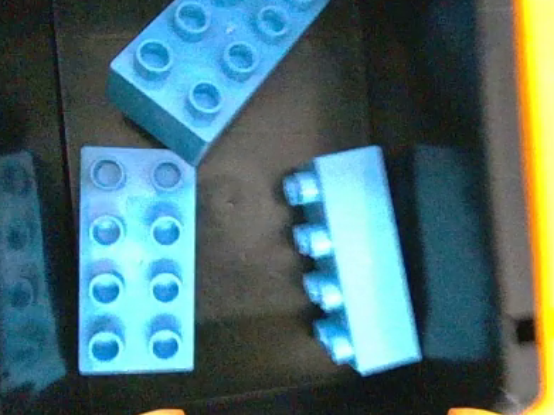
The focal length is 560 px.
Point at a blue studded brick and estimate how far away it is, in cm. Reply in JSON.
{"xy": [350, 235], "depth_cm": 15.9}
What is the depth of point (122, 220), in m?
0.156
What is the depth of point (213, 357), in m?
0.183
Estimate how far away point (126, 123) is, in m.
0.172
